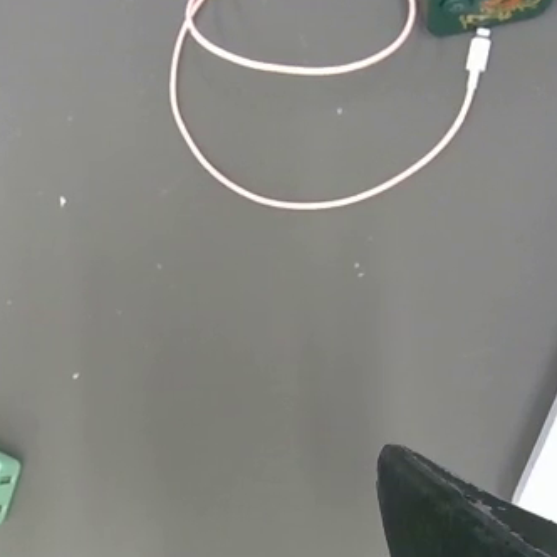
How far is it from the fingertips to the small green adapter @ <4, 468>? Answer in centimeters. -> 25.1
